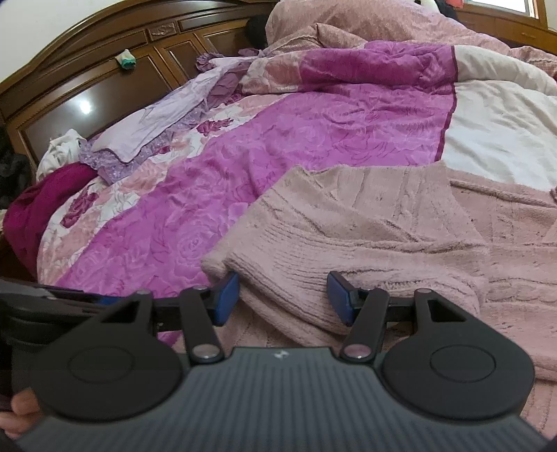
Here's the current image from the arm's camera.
<question>Which is nearer to us in this shot, the spot at pixel (470, 131) or the spot at pixel (126, 348)? Answer in JSON.</question>
<answer>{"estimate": "spot at pixel (126, 348)"}</answer>
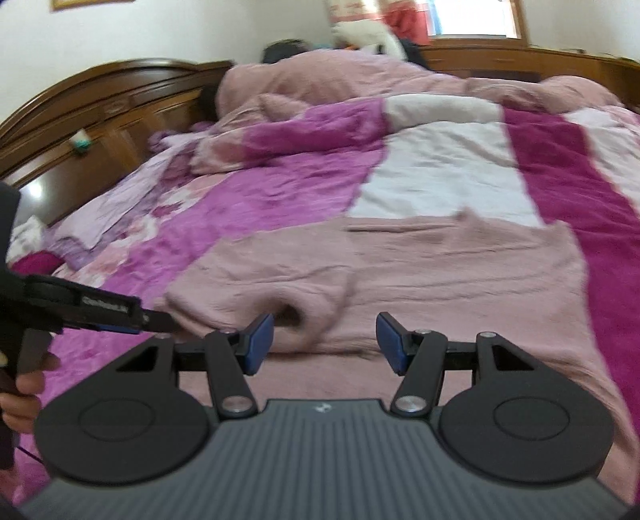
<question>Which is nearer to us in this shot, the spot at pixel (106, 298) or the spot at pixel (95, 242)? Answer in JSON.</question>
<answer>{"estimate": "spot at pixel (106, 298)"}</answer>
